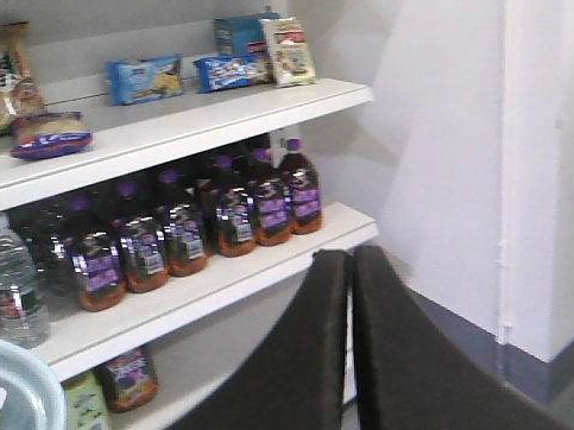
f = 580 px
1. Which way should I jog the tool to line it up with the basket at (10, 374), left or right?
Aligning the TCP with the basket at (10, 374) requires a shift to the left.
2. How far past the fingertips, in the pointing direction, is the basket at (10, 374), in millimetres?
Looking down the gripper's axis, the fingertips are behind the basket at (10, 374) by 165 mm.
